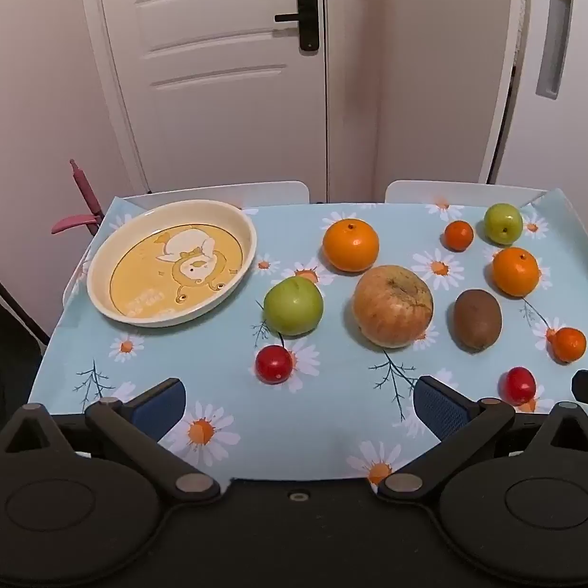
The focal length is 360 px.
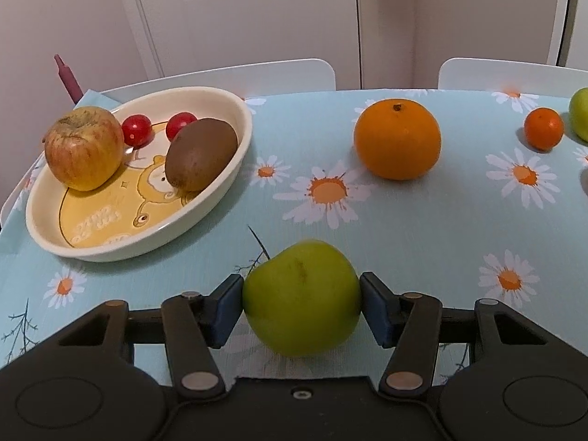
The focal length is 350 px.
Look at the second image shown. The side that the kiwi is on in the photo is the left.
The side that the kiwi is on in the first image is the right.
